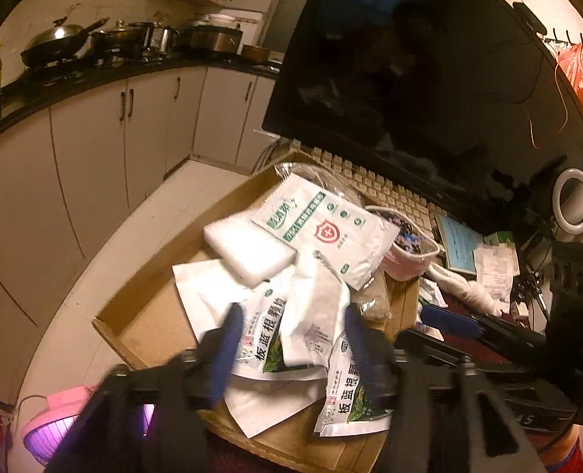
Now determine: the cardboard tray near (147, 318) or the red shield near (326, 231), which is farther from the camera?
The red shield.
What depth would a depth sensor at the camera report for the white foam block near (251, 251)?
About 20 centimetres.
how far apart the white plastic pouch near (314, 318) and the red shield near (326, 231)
About 10 centimetres.
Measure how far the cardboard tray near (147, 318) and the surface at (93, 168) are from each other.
About 92 centimetres.
